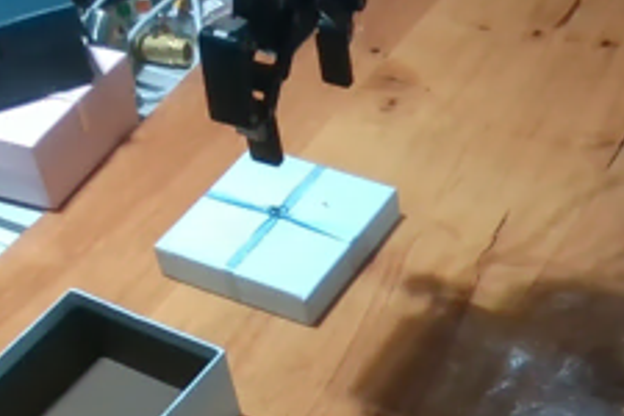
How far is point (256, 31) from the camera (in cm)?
74.9
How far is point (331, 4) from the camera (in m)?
0.798
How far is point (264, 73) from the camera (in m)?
0.772
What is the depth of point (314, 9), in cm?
79.0
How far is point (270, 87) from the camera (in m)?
0.775
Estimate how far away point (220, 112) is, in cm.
76.8
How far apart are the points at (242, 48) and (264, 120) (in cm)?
5.6
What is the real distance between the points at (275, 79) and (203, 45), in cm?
5.0
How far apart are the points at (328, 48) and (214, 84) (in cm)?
12.0
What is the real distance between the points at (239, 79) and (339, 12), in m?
0.103
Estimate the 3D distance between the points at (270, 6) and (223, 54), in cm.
4.3
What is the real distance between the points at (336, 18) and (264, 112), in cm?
8.5
